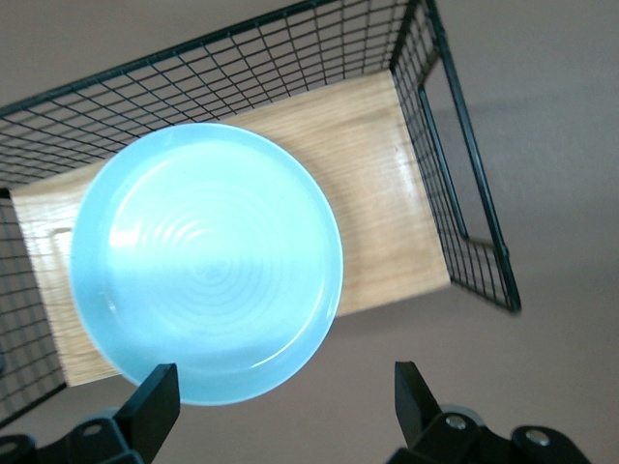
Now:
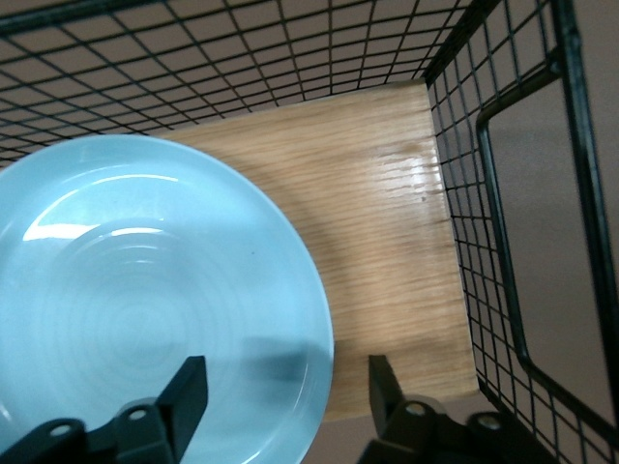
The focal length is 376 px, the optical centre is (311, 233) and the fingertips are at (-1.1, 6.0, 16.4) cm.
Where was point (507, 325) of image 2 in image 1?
[455, 221]
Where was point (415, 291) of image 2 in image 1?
[397, 214]
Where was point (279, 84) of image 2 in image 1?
[290, 80]
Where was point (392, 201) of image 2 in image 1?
[374, 152]
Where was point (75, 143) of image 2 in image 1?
[163, 132]
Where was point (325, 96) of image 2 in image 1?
[321, 86]
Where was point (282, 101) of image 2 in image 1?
[293, 92]
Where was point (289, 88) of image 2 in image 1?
[297, 82]
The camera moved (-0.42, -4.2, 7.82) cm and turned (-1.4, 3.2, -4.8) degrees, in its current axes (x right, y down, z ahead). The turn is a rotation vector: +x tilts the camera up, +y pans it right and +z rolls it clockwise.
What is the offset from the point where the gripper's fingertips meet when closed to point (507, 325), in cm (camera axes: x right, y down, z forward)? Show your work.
Match in image 1: (455, 221)
Lens distortion: small
Corrected for the turn = (455, 221) rotated by (1.4, -3.2, 4.8) degrees = (432, 223)
Parallax in y = 223 − 325 = -102 px
Pixels from centre = 223 − 233 = -10 px
Depth = (focal length × move down − pixels from centre × move ahead) / parallax = (376 × (-4.2) − (-10) × 7.82) / (-102) = (-1579.2 − (-78.2)) / (-102) = -1501 / (-102) = 14.7 cm
Right of the camera = (x − centre x) × depth / focal length = (507 − 311) × 14.7 / 376 = 7.7 cm
Down from the camera = (y − centre y) × depth / focal length = (325 − 233) × 14.7 / 376 = 3.6 cm
From the fingertips = (right, down, depth) − fingertips = (7.7, 3.6, 14.7) − (-1.1, 6.0, 16.4) = (8.8, -2.4, -1.7) cm
Would the fingertips close on that exact spot? no
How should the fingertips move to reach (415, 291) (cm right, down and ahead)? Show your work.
Match in image 1: (397, 214)
Lens distortion: small
Corrected for the turn = (397, 214) rotated by (1.4, -3.2, 4.8) degrees = (377, 211)
Parallax in y = 211 − 291 = -80 px
Pixels from centre = 211 − 233 = -22 px
Depth = (focal length × move down − pixels from centre × move ahead) / parallax = (376 × (-4.2) − (-22) × 7.82) / (-80) = (-1579.2 − (-172.04)) / (-80) = -1407.16 / (-80) = 17.6 cm
Right of the camera = (x − centre x) × depth / focal length = (415 − 311) × 17.6 / 376 = 4.9 cm
Down from the camera = (y − centre y) × depth / focal length = (291 − 233) × 17.6 / 376 = 2.7 cm
From the fingertips = (right, down, depth) − fingertips = (4.9, 2.7, 17.6) − (-1.1, 6.0, 16.4) = (6.0, -3.3, 1.2) cm
Would the fingertips close on that exact spot? no
